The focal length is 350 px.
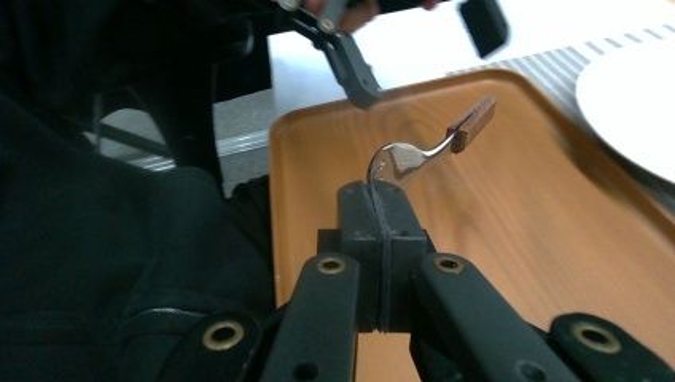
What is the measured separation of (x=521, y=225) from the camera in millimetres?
250

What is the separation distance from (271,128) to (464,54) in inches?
9.72

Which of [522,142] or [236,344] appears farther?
[522,142]

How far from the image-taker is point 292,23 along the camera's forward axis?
197mm

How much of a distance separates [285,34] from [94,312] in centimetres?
43.1

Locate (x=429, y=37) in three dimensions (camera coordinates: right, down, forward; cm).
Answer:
(12.0, -19.9, 44.8)

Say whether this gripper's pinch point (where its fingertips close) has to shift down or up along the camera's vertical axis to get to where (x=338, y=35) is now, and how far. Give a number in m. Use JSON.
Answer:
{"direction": "up", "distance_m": 0.093}

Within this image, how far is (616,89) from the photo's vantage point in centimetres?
30.5

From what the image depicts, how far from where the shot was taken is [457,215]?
263mm

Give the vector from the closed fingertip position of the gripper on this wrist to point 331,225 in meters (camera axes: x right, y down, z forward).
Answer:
(-0.013, 0.021, 0.164)

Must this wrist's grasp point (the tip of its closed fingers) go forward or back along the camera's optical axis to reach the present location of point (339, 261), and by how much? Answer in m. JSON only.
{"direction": "back", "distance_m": 0.040}

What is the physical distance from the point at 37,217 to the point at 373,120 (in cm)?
27.8

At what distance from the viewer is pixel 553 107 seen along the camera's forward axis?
0.315 meters

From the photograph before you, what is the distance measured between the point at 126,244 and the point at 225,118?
142.4 cm

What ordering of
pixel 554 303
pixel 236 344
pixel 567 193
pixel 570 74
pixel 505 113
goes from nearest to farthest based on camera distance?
pixel 236 344 < pixel 554 303 < pixel 567 193 < pixel 505 113 < pixel 570 74

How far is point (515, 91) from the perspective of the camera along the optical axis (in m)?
0.350

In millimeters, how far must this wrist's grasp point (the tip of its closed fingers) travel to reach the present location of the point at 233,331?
63

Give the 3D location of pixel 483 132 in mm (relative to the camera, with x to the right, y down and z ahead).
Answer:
(134, -53, 317)

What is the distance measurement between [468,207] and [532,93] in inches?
6.20

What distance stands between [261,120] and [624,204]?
4.677 ft

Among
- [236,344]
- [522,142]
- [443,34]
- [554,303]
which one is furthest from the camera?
[443,34]

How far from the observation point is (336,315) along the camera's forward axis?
0.058 m

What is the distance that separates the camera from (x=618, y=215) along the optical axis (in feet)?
0.796

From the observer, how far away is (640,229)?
23.3 centimetres

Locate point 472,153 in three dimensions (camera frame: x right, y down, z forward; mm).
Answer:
(118, -32, 302)

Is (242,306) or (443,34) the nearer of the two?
(242,306)
